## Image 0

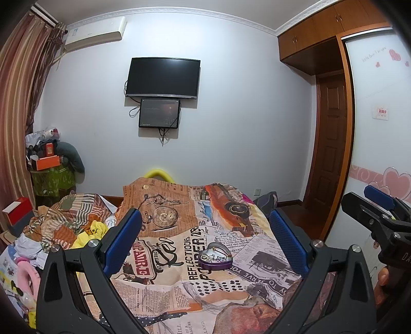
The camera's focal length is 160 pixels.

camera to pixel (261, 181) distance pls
1.92 m
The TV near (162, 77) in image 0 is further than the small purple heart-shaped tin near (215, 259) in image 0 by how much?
0.94 m
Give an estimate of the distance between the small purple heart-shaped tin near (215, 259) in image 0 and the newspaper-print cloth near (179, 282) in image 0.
0.13 m
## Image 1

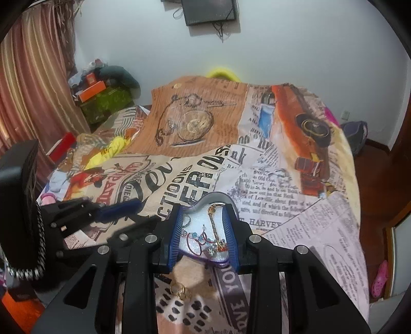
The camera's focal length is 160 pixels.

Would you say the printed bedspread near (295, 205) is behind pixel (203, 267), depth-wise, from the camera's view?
Yep
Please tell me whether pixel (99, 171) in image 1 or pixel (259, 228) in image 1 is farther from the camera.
Pixel (99, 171) in image 1
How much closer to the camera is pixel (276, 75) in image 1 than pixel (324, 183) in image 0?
0.66 m
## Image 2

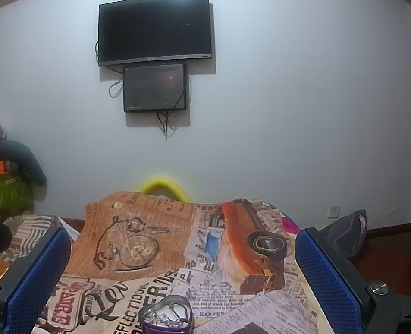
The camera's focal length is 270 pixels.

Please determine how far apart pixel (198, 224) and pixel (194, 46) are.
1.04 m
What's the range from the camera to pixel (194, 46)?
1.47 m
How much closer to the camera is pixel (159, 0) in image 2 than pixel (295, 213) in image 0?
0.48 m
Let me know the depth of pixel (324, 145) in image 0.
1.68 m
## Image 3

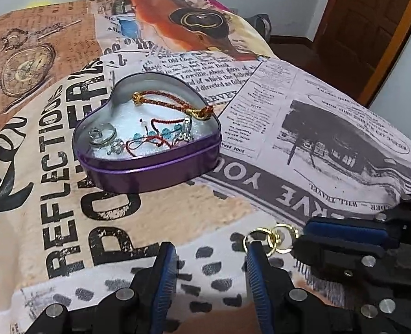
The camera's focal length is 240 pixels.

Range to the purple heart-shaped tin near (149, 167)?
0.14 m
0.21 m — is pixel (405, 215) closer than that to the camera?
Yep
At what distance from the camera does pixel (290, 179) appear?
0.17 m
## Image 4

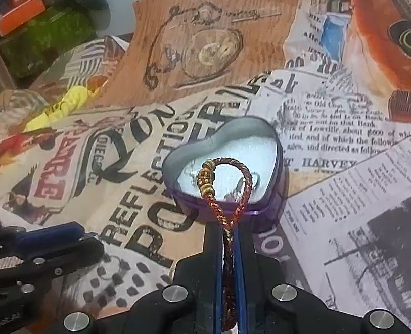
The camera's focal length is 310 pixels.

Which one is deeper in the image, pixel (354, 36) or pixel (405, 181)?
Pixel (354, 36)
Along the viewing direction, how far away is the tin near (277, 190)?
0.22 m
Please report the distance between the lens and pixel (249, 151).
0.25 m
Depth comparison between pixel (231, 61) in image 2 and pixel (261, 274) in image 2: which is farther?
Pixel (231, 61) in image 2
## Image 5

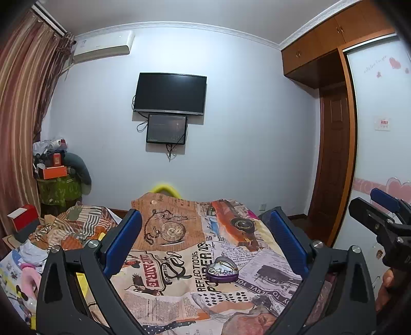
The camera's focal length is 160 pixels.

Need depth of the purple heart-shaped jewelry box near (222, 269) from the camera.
0.41 m
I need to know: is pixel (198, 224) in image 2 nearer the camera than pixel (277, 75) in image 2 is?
Yep
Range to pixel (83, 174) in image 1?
0.36 m
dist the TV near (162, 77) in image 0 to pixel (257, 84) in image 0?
1.07 m
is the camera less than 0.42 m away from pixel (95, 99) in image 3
Yep
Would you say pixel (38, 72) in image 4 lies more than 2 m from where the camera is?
Nope
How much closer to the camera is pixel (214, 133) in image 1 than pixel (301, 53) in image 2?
1.06 m
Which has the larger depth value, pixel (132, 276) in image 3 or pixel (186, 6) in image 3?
Pixel (186, 6) in image 3
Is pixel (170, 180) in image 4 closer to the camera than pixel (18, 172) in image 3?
Nope
